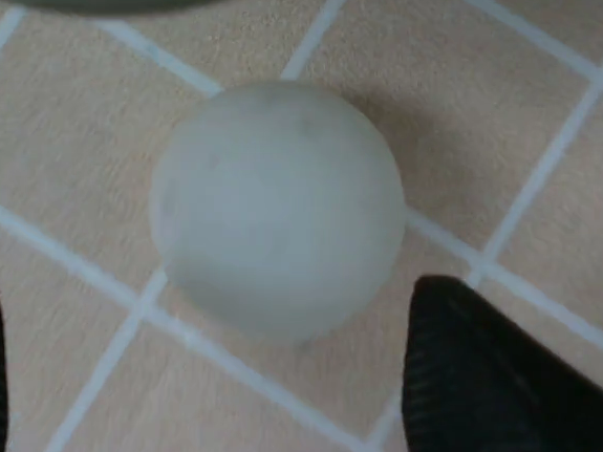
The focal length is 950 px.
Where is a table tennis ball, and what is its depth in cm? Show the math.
Pixel: (278, 210)
Opposite edges: (163, 152), (392, 263)
Apparent size = sqrt((392 - 163)^2 + (263 - 152)^2) = 254 px
Real size: about 4.0 cm
Distance from the camera = focal length * real size / apparent size = 950 * 4.0 / 254 = 15.0 cm
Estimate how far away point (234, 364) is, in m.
0.170
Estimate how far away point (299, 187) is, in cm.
13.9
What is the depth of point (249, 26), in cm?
17.1
